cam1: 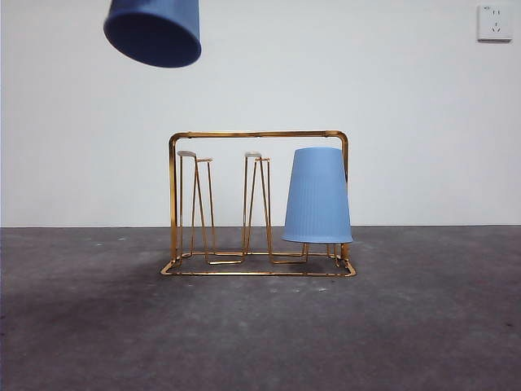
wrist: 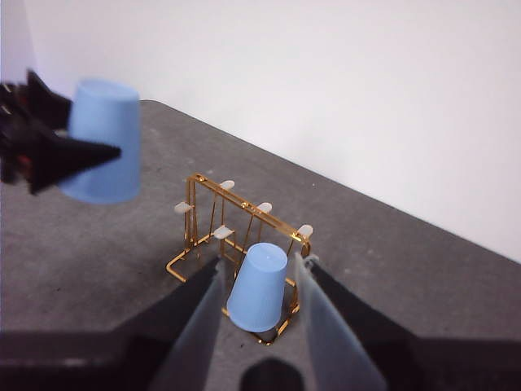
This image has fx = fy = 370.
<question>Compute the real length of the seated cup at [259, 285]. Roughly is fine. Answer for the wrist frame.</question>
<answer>0.13 metres.</answer>
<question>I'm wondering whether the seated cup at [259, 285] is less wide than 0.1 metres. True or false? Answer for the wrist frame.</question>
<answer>True.</answer>
